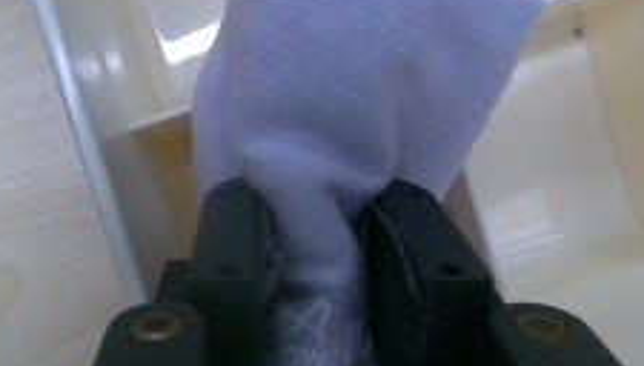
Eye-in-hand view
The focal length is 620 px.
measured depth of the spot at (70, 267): 15.3 centimeters
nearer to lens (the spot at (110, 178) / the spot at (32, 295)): The spot at (110, 178)
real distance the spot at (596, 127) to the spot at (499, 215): 3.5 centimeters
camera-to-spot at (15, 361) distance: 15.2 centimeters
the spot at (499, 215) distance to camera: 16.9 centimeters
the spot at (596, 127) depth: 17.2 centimeters
